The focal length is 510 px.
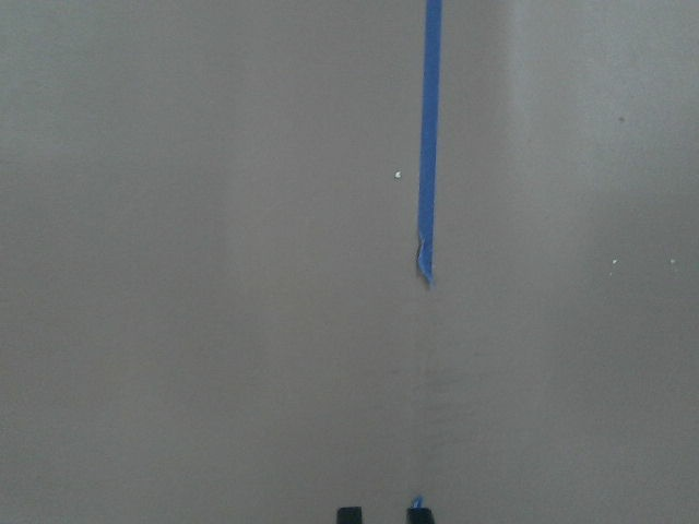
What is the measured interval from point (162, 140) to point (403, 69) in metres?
0.157

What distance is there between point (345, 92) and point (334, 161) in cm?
4.4

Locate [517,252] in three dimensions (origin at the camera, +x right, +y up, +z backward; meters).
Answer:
(0.103, 0.007, -0.313)

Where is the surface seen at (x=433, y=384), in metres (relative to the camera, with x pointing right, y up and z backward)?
(0.051, -0.073, -0.308)

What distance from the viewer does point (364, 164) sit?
31.5 centimetres

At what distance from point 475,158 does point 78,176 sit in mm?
247

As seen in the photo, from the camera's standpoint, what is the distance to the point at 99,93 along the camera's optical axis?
31.7 cm

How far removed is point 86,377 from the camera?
308 millimetres

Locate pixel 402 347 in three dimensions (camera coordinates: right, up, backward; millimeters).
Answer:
(32, -51, -309)

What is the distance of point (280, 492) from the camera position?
30.4 cm

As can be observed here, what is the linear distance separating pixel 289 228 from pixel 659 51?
257mm

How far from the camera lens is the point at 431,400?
30.7 centimetres

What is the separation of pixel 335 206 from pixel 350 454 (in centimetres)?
15.1

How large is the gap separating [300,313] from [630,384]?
206 millimetres

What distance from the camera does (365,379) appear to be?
308 mm

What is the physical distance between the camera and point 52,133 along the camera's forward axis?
1.037 ft

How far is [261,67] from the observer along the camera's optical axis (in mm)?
317

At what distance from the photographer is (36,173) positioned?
31.5cm
